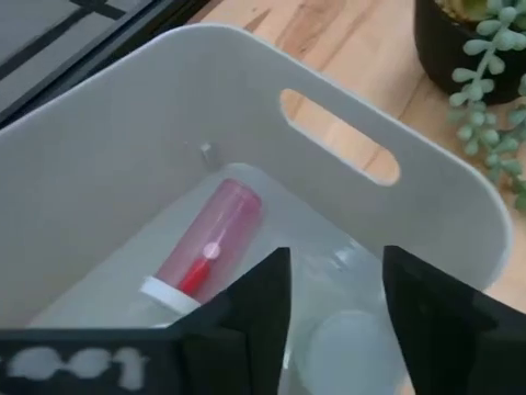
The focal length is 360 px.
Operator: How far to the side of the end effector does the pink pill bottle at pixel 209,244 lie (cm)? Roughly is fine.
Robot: left: 6 cm
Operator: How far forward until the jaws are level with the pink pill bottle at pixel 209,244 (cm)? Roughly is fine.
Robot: 6 cm
